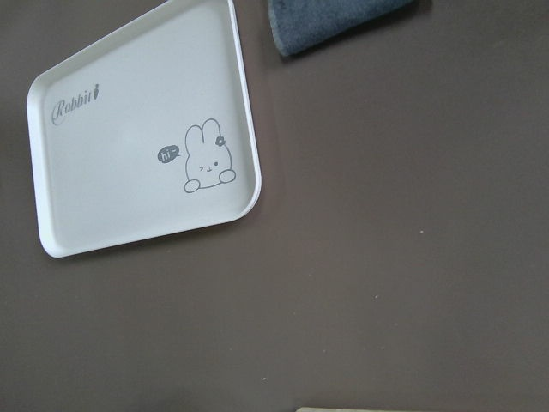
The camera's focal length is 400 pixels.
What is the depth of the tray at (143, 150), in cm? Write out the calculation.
Real span ~ 22.9 cm
Opposite edges: (121, 27), (155, 236)
Span in pixels = sqrt((155 - 121)**2 + (236 - 27)**2) = 212 px
Distance = focal length * real span / span in pixels = 400 * 22.9 / 212 = 43.2 cm
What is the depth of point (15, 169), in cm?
51.3
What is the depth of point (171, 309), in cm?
39.5
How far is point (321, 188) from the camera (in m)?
0.328
